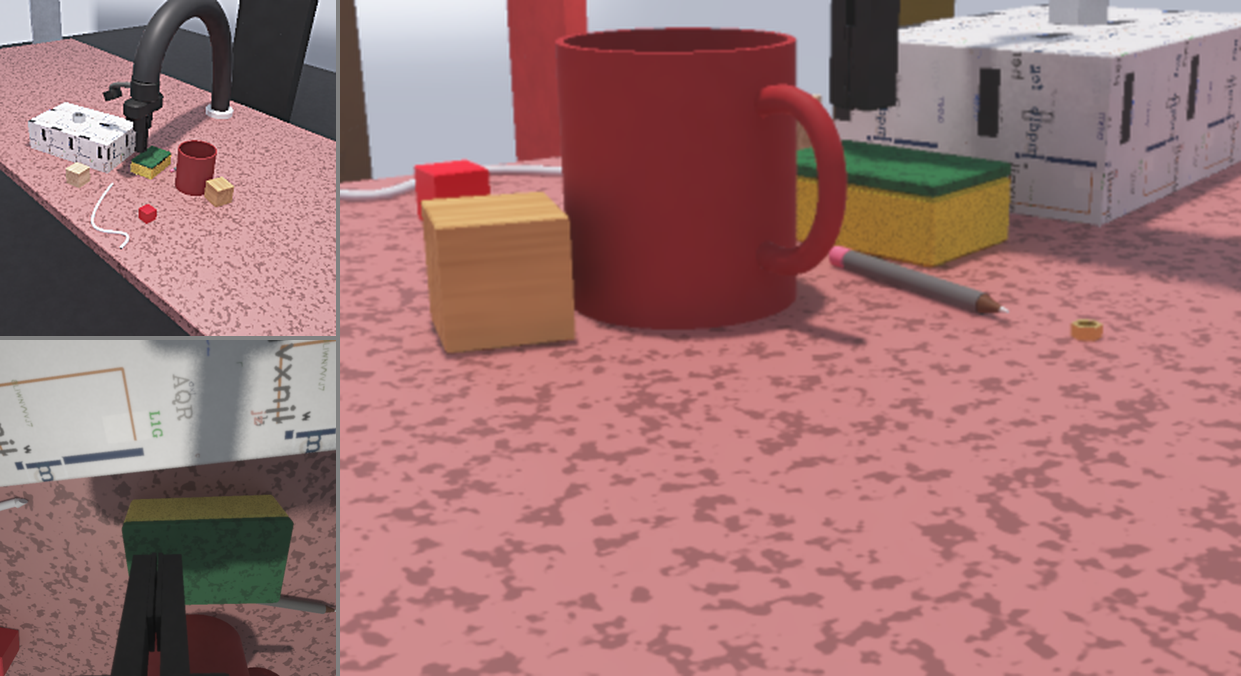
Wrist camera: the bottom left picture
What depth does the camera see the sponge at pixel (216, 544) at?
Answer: Approximately 14.9 cm.
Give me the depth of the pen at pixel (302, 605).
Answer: Approximately 20.7 cm.
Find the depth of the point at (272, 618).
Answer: Approximately 22.5 cm.
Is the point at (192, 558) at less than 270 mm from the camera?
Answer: Yes.
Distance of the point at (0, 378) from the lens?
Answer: Approximately 7.5 cm.
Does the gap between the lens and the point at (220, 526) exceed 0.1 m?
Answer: Yes.
